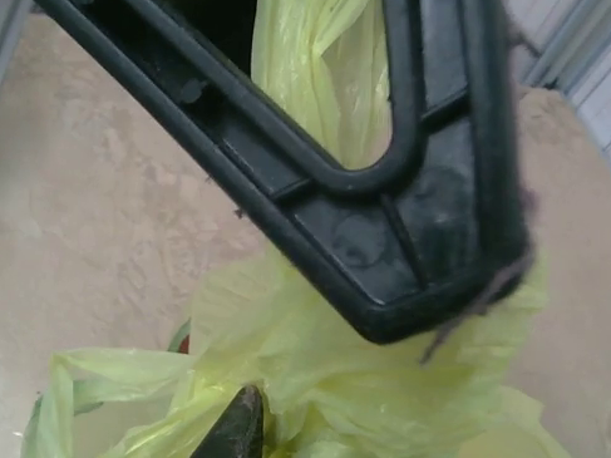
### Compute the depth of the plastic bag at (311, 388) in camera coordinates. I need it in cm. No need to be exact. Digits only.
9

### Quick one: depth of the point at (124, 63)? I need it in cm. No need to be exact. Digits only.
6

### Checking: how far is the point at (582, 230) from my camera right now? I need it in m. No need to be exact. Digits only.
0.56

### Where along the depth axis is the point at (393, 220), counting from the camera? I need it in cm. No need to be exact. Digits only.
6

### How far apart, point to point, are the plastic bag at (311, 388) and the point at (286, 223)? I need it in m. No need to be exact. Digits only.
0.04

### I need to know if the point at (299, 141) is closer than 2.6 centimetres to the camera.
no

